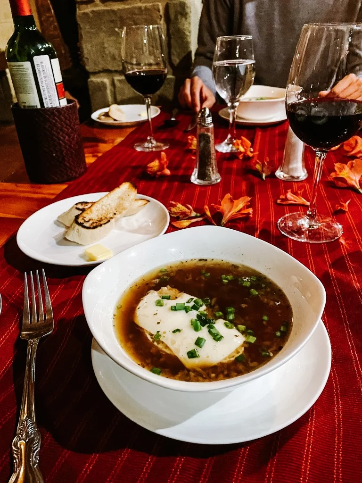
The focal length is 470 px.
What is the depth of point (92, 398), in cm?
37.0
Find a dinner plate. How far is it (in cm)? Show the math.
Location: (221, 407)
Edge pixels: (115, 405), (321, 390)
Size in pixels = √((321 - 115)² + (405 - 390)²) = 207 px
Real size ≈ 15.4 cm
Distance = focal length × real size / size in pixels = 470 × 15.4 / 207 = 35.0 cm
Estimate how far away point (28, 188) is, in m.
0.678
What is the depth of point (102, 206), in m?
0.555
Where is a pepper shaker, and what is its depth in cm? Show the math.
Location: (205, 152)
Edge pixels: (204, 107), (205, 184)
Size in pixels = √((205 - 204)² + (184 - 107)²) = 77 px
Real size ≈ 10.9 cm
Distance = focal length × real size / size in pixels = 470 × 10.9 / 77 = 66.5 cm
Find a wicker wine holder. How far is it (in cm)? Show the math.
Location: (50, 143)
Edge pixels: (37, 109), (64, 180)
Size in pixels = √((64 - 37)² + (180 - 109)²) = 76 px
Real size ≈ 10.8 cm
Distance = focal length × real size / size in pixels = 470 × 10.8 / 76 = 66.8 cm
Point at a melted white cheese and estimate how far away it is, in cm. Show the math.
Location: (187, 333)
Edge pixels: (137, 305), (229, 354)
Size in pixels = √((229 - 137)² + (354 - 305)²) = 104 px
Real size ≈ 8.6 cm
Distance = focal length × real size / size in pixels = 470 × 8.6 / 104 = 38.9 cm
